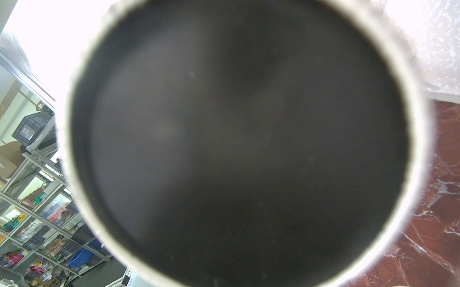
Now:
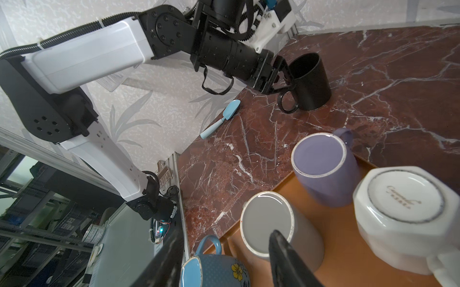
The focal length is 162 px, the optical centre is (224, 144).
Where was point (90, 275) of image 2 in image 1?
[128, 278]
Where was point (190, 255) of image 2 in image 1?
out of view
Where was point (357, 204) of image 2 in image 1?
out of view
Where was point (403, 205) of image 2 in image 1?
out of view
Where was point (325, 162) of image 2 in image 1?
out of view
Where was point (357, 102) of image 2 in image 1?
out of view
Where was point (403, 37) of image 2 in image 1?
out of view
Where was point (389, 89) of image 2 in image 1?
out of view
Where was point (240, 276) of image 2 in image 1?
out of view
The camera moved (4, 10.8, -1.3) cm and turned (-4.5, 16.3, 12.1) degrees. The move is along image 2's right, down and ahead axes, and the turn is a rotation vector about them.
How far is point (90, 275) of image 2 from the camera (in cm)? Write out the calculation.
Match in image 1: (128, 278)
Lens distortion: small, but non-square pixels can throw off triangulation
Depth by eye ≈ 64.3 cm
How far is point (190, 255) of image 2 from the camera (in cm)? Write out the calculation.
Match in image 1: out of view, so can't triangulate
Depth by eye ≈ 39.9 cm
